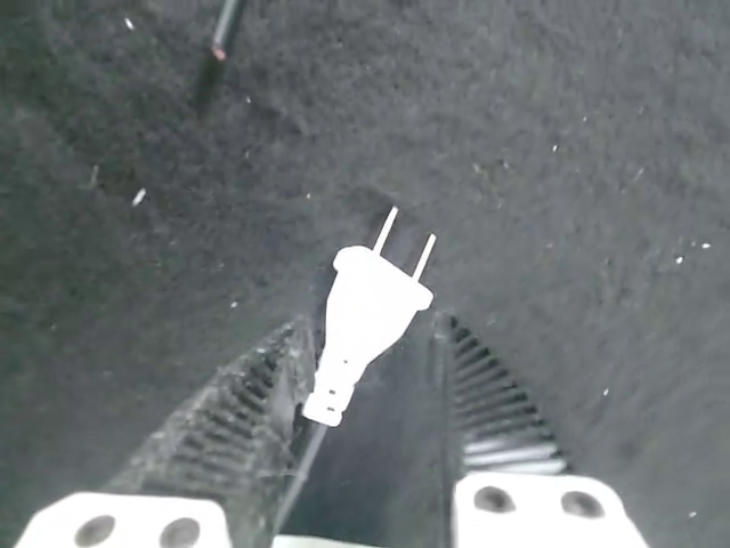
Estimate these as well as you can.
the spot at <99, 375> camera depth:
4.7 inches.
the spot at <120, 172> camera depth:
4.6 inches.
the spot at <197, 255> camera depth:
4.8 inches.
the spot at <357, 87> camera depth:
4.9 inches.
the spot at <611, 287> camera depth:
5.9 inches.
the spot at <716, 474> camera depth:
6.6 inches.
